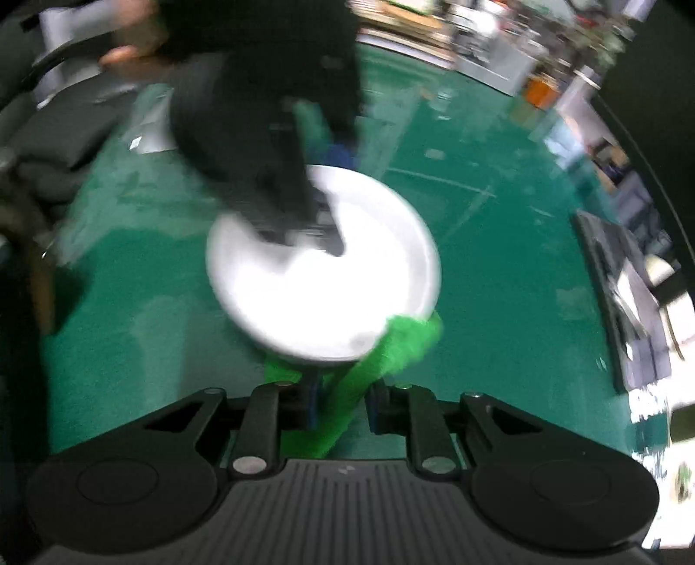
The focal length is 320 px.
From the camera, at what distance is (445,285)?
0.231 metres

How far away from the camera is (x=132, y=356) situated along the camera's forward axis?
16.2 centimetres

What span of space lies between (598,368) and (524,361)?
114 millimetres

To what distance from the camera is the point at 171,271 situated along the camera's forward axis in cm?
18.9

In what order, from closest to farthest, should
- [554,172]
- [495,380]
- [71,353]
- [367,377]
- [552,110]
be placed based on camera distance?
[367,377] < [71,353] < [495,380] < [554,172] < [552,110]

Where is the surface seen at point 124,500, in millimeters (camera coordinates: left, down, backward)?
(36, 33, -35)

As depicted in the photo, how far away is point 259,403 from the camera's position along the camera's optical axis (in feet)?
0.281

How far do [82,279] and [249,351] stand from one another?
0.134 meters

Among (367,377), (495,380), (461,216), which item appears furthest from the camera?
(461,216)

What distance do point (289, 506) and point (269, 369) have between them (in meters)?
0.135

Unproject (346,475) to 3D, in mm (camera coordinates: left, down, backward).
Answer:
(-1, 32, -51)

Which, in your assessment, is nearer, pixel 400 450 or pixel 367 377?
pixel 367 377

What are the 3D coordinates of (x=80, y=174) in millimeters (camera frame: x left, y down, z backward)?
(230, -105, -199)

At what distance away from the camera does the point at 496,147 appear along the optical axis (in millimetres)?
334

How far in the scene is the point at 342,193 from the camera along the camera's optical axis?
18.6 centimetres

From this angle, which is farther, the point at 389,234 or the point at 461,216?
the point at 461,216

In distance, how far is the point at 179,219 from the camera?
204 millimetres

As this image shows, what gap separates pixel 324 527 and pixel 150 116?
34.2cm

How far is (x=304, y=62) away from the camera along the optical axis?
0.308ft

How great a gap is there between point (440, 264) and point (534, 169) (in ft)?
0.794

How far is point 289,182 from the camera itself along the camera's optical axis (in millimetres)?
106

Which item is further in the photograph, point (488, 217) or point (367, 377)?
point (488, 217)

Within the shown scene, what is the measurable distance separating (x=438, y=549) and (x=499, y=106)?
539 millimetres
